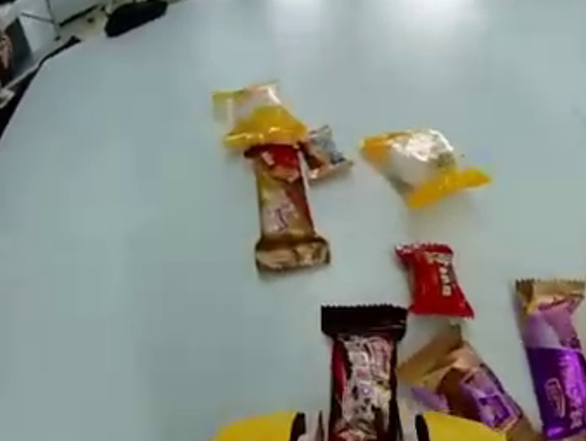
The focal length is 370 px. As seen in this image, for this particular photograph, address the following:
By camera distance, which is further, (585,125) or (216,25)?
(216,25)

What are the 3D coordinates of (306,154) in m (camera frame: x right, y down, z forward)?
(0.008, -0.039, 0.216)

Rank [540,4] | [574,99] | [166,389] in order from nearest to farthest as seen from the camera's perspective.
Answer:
[166,389] → [574,99] → [540,4]

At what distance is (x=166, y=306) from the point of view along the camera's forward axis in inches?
6.93

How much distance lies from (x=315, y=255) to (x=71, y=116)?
30.4 centimetres

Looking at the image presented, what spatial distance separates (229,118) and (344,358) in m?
0.187

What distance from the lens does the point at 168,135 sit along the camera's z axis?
261 millimetres

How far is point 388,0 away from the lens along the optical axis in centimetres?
39.8

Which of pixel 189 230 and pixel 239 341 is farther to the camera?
pixel 189 230

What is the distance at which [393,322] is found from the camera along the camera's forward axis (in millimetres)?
144

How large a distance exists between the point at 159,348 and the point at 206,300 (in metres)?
0.034

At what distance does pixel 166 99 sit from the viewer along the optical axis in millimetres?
294

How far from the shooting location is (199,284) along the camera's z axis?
18.2cm

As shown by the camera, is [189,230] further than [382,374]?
Yes

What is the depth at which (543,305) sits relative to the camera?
0.136 meters

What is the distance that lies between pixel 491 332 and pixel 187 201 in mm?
183

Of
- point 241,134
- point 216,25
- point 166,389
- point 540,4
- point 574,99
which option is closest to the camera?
point 166,389

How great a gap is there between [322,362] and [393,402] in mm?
37

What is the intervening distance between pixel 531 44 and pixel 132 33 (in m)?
0.511

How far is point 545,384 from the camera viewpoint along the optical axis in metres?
0.117

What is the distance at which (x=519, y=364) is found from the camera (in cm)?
13.3

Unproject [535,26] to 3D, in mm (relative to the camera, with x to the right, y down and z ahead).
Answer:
(300, -266, 354)

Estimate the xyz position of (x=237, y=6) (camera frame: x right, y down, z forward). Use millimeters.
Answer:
(-86, -284, 427)
